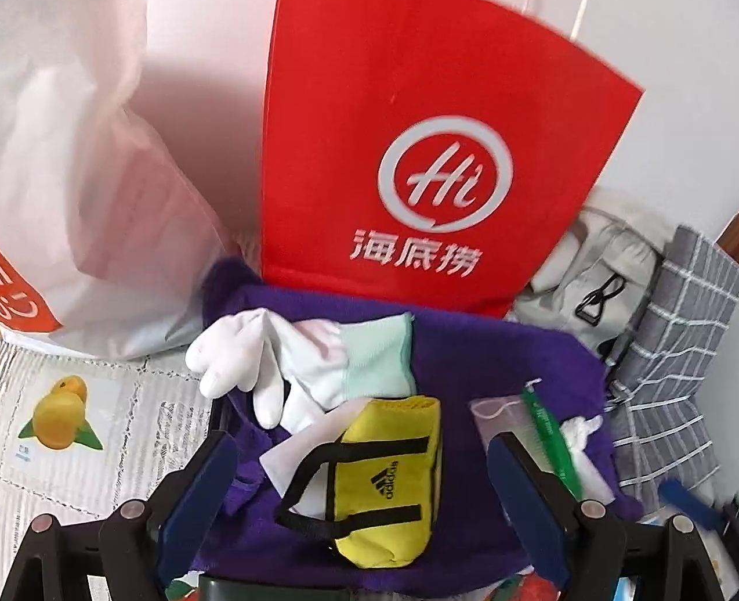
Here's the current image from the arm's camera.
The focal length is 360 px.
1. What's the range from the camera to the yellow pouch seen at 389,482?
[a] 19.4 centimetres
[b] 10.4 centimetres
a
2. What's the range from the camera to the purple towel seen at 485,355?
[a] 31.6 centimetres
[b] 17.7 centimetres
a
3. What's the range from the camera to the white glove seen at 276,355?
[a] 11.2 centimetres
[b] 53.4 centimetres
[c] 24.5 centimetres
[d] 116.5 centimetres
c
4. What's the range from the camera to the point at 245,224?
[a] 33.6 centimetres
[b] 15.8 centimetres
a
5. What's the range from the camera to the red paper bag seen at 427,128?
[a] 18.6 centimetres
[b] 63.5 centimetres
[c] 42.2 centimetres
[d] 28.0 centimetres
a
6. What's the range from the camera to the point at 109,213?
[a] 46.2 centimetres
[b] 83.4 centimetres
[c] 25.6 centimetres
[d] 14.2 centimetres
d
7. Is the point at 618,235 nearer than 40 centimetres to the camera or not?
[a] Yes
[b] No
a
